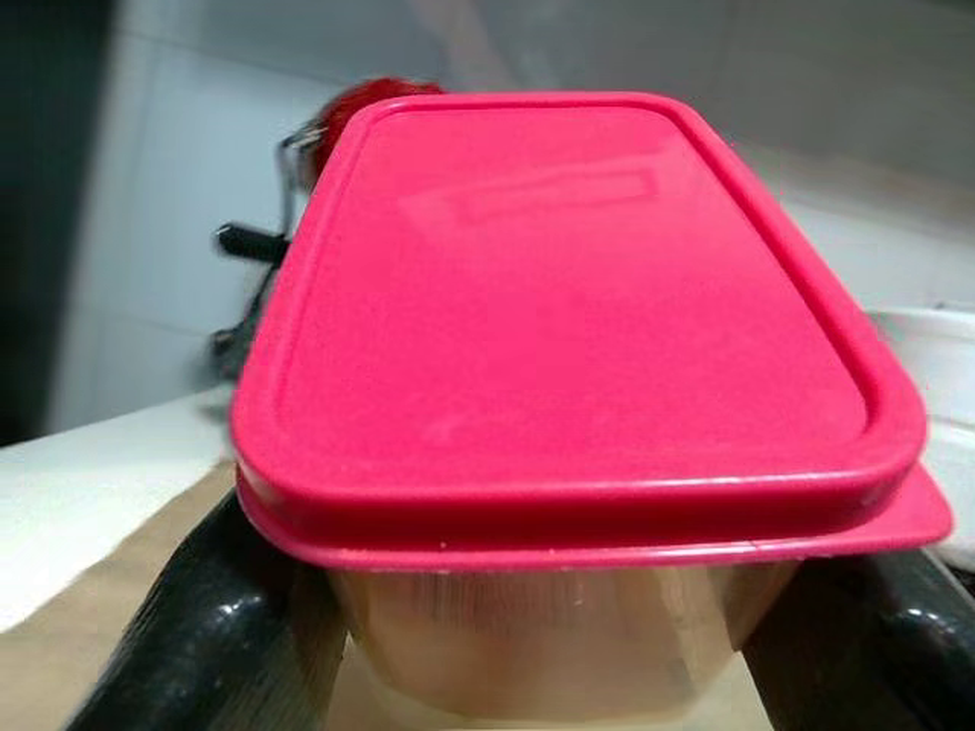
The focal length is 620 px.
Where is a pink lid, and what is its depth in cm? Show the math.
Pixel: (553, 343)
Endpoints: (259, 334), (870, 324)
Apparent size = √((870 - 259)² + (334 - 324)²) = 611 px
Real size ≈ 6.0 cm
Depth = focal length × real size / apparent size = 620 × 6.0 / 611 = 6.1 cm
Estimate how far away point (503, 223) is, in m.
0.08
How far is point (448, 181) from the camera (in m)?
0.08
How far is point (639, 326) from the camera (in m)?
0.06
